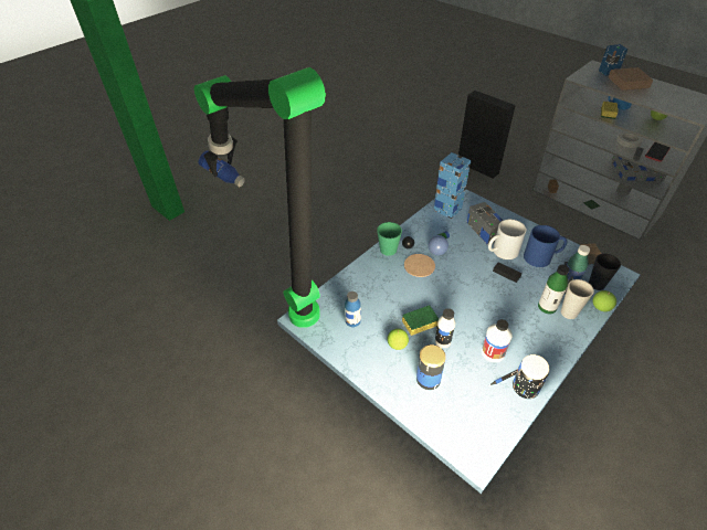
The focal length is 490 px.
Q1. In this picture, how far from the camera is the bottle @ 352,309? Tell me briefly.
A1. It's roughly 1.39 metres from the lens.

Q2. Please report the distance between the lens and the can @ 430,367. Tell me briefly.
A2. The can @ 430,367 sits about 1.22 metres away.

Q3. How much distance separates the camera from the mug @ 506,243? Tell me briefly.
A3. Estimated at 1.59 metres.

